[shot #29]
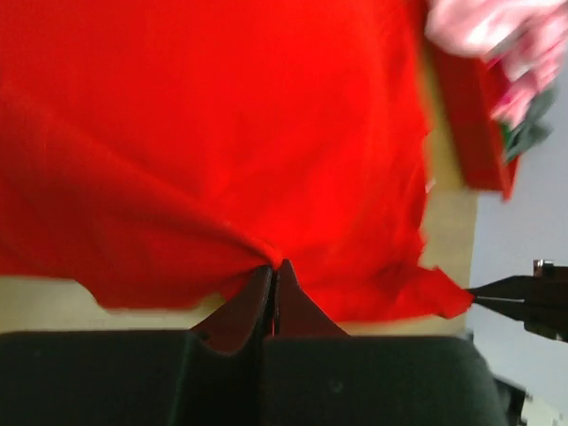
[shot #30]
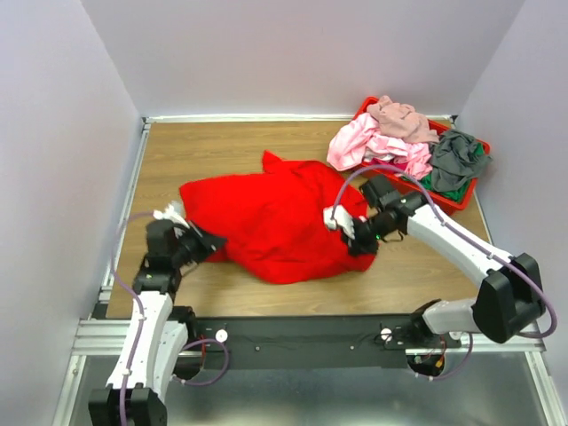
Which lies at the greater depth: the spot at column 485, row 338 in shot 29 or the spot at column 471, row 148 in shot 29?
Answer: The spot at column 485, row 338 in shot 29
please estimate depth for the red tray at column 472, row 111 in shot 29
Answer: 56.6 centimetres
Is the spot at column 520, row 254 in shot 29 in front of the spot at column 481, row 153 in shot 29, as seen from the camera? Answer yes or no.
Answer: No
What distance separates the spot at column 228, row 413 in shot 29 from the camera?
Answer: 5.5 centimetres
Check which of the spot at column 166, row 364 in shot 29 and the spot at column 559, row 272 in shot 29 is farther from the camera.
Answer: The spot at column 559, row 272 in shot 29
